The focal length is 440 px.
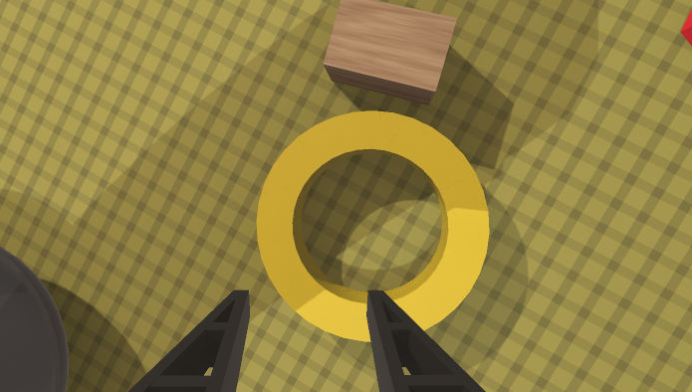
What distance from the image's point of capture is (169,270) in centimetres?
25.0

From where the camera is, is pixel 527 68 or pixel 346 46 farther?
pixel 527 68

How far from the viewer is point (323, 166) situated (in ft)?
0.74

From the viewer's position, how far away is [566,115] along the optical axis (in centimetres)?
23.0

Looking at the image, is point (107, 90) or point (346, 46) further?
point (107, 90)

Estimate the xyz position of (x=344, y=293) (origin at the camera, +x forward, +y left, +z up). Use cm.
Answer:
(22.8, 0.2, -5.0)

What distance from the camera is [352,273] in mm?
241

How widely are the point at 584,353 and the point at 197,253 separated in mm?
213

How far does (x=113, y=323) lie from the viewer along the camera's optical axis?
0.25 meters

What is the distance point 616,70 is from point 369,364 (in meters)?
0.20

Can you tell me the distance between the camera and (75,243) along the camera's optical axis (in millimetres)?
255

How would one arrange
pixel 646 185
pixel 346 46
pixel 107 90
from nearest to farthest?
pixel 346 46
pixel 646 185
pixel 107 90

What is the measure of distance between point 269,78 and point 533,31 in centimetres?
14.1

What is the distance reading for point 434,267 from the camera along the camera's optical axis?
219 millimetres

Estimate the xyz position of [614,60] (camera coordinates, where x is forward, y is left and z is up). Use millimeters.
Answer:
(228, -134, 68)

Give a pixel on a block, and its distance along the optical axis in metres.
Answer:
(388, 48), 0.204 metres

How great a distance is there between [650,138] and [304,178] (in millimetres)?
173

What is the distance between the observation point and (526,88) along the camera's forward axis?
0.759 feet
